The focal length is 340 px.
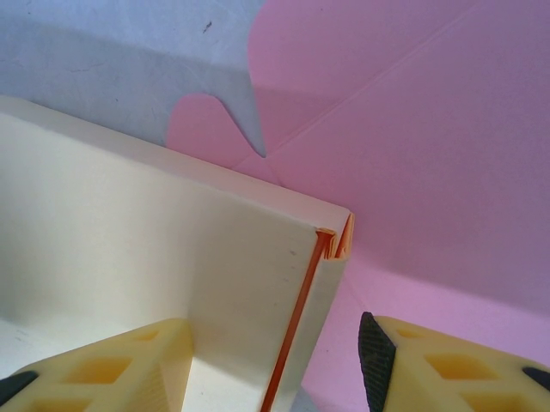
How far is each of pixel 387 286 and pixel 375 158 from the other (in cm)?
4.4

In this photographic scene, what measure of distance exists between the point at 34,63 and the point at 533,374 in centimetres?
19.1

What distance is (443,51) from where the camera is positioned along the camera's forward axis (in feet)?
0.316

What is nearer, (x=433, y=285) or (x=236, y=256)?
(x=236, y=256)

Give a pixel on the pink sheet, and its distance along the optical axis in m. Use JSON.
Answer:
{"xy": [429, 154], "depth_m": 0.103}

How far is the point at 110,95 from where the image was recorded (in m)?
0.134

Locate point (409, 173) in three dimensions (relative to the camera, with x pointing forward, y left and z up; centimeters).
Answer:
(10.6, -4.4, 1.1)

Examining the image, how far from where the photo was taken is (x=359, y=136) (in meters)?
0.108

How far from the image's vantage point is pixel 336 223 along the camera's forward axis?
0.090 m

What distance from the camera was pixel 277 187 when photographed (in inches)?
4.51

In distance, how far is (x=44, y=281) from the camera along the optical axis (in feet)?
0.376

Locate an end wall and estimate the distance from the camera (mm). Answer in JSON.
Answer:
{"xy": [322, 275], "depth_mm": 86}

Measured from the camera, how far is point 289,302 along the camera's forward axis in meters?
0.090

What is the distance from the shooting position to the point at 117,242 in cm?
10.2

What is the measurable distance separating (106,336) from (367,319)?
0.085 m

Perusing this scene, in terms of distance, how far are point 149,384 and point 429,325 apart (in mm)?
92

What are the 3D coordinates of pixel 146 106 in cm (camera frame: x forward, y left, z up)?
(13.0, 4.8, 3.9)

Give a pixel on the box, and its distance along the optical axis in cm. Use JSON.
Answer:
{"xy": [129, 215], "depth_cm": 9.9}

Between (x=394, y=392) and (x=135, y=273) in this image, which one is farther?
(x=135, y=273)

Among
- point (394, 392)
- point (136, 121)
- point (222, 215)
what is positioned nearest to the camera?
point (394, 392)
